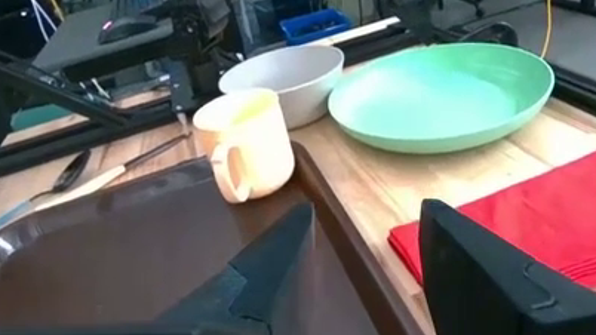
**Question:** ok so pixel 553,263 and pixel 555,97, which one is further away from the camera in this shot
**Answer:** pixel 555,97

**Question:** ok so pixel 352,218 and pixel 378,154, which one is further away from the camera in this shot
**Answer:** pixel 378,154

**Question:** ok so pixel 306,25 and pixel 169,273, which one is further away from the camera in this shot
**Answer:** pixel 306,25

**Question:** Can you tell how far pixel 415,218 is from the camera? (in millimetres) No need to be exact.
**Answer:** 413

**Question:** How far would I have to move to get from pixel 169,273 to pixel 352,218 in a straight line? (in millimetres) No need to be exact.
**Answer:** 167

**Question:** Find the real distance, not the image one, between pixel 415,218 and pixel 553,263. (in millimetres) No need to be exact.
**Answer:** 117

